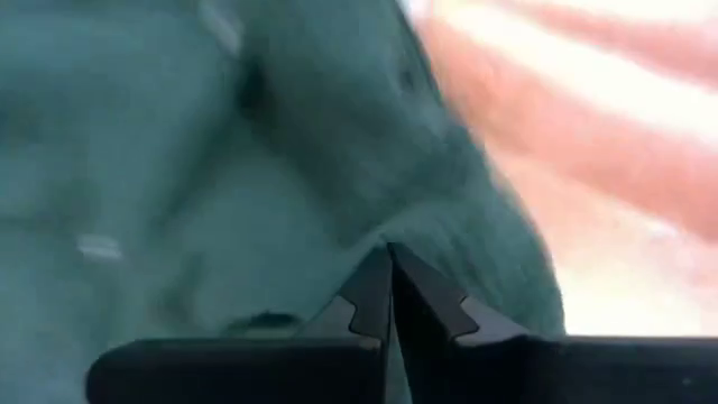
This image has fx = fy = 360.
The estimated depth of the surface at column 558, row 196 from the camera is 13.8 centimeters.
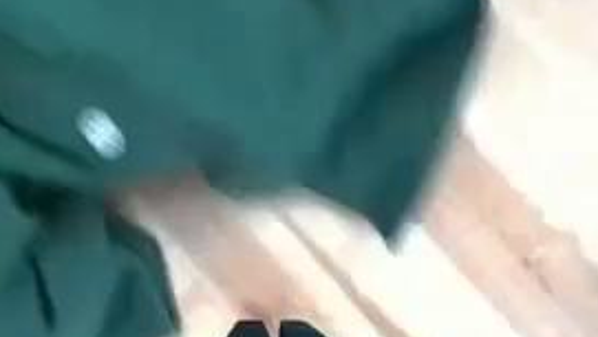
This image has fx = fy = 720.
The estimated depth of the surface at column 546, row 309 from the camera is 31.8 centimeters.
